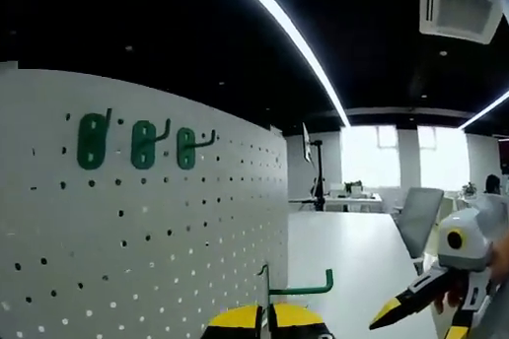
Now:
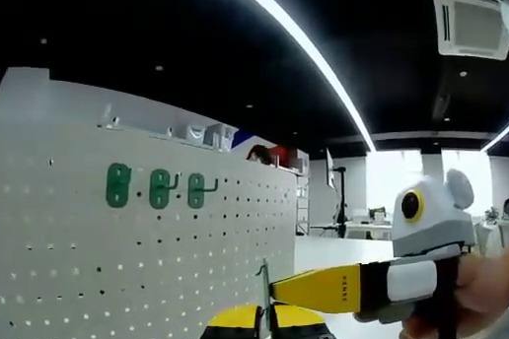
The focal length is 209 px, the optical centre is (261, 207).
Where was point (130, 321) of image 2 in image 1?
[119, 319]
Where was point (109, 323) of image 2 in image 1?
[94, 325]
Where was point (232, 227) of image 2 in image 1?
[226, 192]
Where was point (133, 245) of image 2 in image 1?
[114, 217]
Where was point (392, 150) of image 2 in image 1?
[366, 125]
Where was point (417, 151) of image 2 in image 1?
[392, 126]
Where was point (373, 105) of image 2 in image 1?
[348, 81]
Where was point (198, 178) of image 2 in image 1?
[188, 134]
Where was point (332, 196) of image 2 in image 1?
[309, 170]
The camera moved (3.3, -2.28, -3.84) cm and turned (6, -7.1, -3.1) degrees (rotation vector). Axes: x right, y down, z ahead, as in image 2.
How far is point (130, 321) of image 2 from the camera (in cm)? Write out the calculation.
In image 1: (119, 319)
Lens distortion: too large to triangulate
Estimated depth ≈ 17.7 cm
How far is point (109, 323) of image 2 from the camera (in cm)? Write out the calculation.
In image 1: (94, 325)
Lens distortion: too large to triangulate
Estimated depth ≈ 15.5 cm
